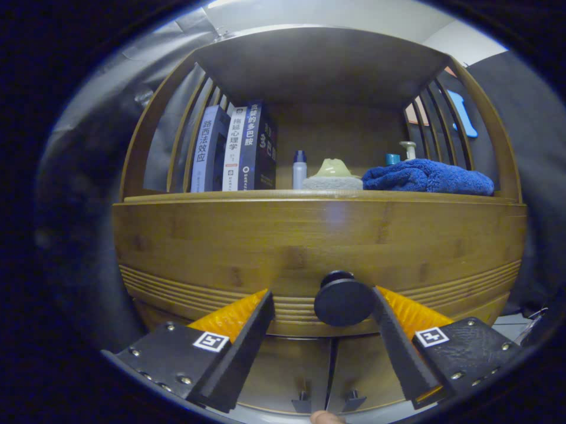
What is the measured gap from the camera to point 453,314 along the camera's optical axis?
0.371ft

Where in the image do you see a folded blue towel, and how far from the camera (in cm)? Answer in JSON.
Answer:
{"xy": [427, 176], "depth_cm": 16.7}

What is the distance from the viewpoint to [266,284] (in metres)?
0.152

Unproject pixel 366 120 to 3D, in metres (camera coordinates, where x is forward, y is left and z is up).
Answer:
(0.489, -0.239, 0.329)

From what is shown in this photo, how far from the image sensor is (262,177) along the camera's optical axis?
0.406m

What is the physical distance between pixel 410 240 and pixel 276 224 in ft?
0.365

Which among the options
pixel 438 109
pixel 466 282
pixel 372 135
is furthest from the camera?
pixel 372 135

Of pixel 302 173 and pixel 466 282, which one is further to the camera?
pixel 302 173

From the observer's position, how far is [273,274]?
5.93 inches

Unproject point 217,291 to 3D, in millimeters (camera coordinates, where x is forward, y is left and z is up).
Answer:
(159, 65, -82)

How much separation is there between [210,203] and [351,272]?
5.27 inches

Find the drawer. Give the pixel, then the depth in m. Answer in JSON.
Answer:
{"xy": [317, 247], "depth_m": 0.145}

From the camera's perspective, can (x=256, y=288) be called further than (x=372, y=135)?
No

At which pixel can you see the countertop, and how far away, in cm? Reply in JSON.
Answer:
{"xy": [317, 196], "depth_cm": 14.7}

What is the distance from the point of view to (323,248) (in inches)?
5.66

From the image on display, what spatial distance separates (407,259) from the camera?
13.1cm

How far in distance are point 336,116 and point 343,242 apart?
522mm

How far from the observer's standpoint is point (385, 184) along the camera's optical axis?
0.241 m

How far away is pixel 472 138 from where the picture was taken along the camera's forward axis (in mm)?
445

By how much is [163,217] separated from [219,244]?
7.4 centimetres

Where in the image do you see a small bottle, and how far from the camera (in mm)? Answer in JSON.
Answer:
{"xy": [299, 169], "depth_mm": 407}
